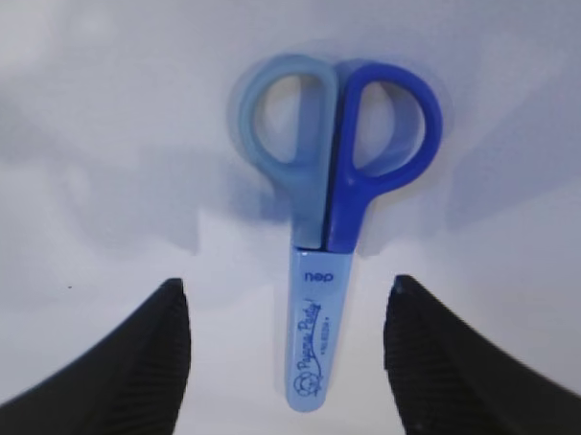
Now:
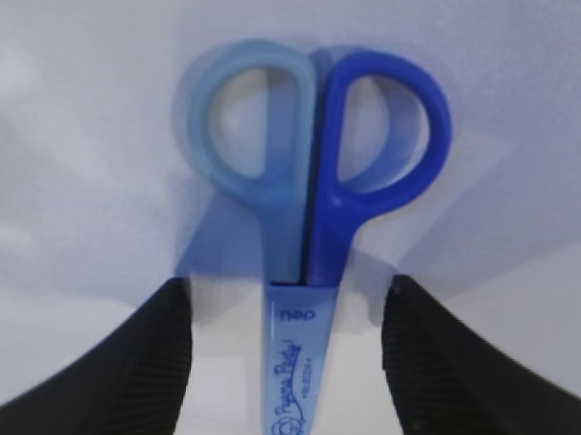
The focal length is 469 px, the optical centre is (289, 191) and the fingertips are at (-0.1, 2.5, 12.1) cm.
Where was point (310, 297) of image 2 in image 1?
[329, 262]
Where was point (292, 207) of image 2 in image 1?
[317, 186]
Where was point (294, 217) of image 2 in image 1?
[318, 194]
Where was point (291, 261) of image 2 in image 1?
[315, 229]
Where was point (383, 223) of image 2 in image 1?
[390, 205]
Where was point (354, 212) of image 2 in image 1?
[365, 191]
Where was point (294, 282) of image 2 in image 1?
[317, 247]
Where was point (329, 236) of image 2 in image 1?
[345, 210]
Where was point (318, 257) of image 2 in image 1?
[337, 227]
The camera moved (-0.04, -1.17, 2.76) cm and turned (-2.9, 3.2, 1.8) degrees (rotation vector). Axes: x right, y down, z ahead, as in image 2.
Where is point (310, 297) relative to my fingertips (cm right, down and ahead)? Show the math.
In image 1: (329, 262)
Lens distortion: small
With the camera's turn undone = (329, 262) rotated by (2.9, -3.2, -1.8) degrees = (304, 237)
Shift in y = 237 − 297 = -60 px
Pixels from centre = 237 − 191 = 46 px
Depth = (focal length × move down − pixels from centre × move ahead) / shift = (469 × (-1.17) − 46 × 2.76) / (-60) = (-548.73 − 126.96) / (-60) = -675.69 / (-60) = 11.3 cm
Right of the camera = (x − centre x) × depth / focal length = (310 − 289) × 11.3 / 469 = 0.5 cm
Down from the camera = (y − centre y) × depth / focal length = (297 − 191) × 11.3 / 469 = 2.6 cm
Offset = (right, down, depth) − fingertips = (0.5, 2.6, 11.3) − (-0.1, 2.5, 12.1) = (0.6, 0.1, -0.8) cm
Is that point where the fingertips would close? yes
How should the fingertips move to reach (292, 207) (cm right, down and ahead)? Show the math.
In image 1: (317, 186)
Lens distortion: small
With the camera's turn undone = (317, 186) rotated by (2.9, -3.2, -1.8) degrees = (290, 162)
Shift in y = 162 − 207 = -45 px
Pixels from centre = 162 − 191 = -29 px
Depth = (focal length × move down − pixels from centre × move ahead) / shift = (469 × (-1.17) − (-29) × 2.76) / (-45) = (-548.73 − (-80.04)) / (-45) = -468.69 / (-45) = 10.4 cm
Right of the camera = (x − centre x) × depth / focal length = (292 − 289) × 10.4 / 469 = 0.1 cm
Down from the camera = (y − centre y) × depth / focal length = (207 − 191) × 10.4 / 469 = 0.4 cm
Offset = (right, down, depth) − fingertips = (0.1, 0.4, 10.4) − (-0.1, 2.5, 12.1) = (0.2, -2.1, -1.7) cm
Is that point where the fingertips would close? no
